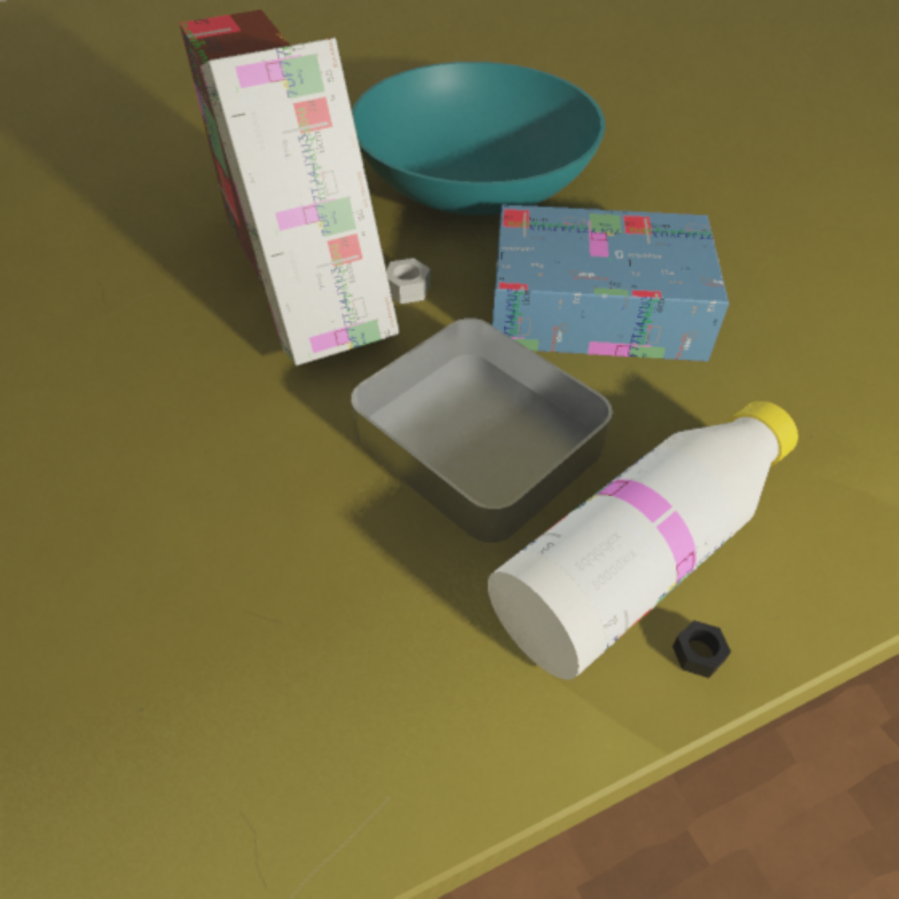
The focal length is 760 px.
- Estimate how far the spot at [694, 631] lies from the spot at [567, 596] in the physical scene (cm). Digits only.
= 7.2
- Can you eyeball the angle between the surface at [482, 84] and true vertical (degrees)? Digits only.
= 26
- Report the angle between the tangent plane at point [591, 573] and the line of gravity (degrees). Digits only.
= 74
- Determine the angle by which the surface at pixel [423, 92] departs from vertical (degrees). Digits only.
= 28
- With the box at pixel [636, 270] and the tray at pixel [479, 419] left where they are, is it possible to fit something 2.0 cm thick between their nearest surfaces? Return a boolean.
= False
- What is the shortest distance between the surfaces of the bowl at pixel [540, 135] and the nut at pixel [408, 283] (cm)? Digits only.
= 4.4
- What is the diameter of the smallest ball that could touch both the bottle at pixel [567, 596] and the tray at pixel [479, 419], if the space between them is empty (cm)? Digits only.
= 2.2
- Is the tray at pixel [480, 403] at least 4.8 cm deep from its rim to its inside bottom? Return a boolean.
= False
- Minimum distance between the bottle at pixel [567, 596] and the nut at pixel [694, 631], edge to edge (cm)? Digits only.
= 1.6
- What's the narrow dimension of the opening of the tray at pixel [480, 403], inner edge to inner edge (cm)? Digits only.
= 9.2
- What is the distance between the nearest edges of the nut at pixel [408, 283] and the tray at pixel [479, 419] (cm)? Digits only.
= 5.6
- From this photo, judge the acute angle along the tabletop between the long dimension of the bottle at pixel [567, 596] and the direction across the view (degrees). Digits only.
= 41
